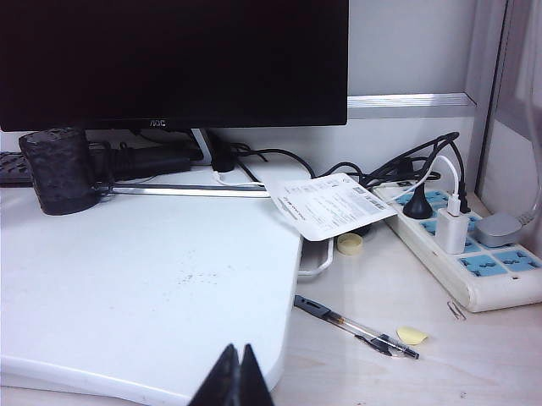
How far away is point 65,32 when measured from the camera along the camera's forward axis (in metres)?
0.524

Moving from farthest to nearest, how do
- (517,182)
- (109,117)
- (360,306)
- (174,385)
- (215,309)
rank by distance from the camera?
(109,117) > (517,182) > (360,306) > (215,309) > (174,385)

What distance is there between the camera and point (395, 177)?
595mm

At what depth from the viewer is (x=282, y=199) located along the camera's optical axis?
448mm

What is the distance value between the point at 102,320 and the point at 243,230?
6.85 inches

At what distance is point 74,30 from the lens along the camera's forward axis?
520 millimetres

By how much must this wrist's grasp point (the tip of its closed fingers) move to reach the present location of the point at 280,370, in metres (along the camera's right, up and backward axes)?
(0.012, -0.077, -0.166)

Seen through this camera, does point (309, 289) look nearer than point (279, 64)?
Yes

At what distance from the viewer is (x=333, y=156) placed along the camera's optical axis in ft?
2.105

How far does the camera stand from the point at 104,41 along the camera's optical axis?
519 mm

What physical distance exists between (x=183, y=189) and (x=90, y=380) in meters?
0.314

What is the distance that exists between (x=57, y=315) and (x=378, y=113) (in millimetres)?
501

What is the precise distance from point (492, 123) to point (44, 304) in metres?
0.595

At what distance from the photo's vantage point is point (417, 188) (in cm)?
49.3

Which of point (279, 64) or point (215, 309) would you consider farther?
point (279, 64)

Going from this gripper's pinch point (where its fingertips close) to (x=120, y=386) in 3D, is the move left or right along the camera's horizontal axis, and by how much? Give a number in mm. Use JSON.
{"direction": "left", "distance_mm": 92}

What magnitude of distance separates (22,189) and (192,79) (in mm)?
320

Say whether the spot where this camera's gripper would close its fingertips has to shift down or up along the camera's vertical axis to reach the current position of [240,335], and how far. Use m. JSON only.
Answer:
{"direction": "down", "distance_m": 0.061}

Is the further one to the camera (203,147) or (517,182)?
(203,147)

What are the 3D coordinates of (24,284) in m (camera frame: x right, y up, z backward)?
(-0.232, -0.077, -0.357)

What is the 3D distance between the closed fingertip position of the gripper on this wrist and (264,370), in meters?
0.174

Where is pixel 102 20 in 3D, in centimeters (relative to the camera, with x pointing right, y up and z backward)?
(-22.8, 23.8, -50.8)

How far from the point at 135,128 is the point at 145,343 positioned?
374mm

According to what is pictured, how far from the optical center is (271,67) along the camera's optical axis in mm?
493

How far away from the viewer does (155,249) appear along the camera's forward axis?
1.325 feet

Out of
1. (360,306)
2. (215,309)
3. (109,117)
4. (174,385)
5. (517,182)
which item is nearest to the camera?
(174,385)

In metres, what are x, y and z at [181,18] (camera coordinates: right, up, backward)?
(-0.119, 0.232, -0.487)
